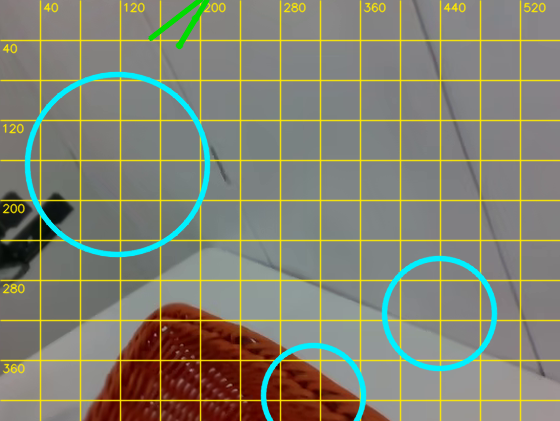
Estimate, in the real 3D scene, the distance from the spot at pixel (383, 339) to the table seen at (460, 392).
10.2 cm.
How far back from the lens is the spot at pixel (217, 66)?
57.3 cm.
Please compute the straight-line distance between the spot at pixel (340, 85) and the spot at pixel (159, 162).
51.0 cm.
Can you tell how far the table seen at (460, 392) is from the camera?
43.7 cm.
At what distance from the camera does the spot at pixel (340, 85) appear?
42.9 cm.
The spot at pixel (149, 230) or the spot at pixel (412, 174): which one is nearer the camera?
The spot at pixel (412, 174).
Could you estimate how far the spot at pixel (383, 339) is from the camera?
52.9 cm.
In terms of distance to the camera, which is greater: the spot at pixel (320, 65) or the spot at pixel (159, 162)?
The spot at pixel (159, 162).
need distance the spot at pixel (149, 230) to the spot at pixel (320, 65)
82.0 cm.
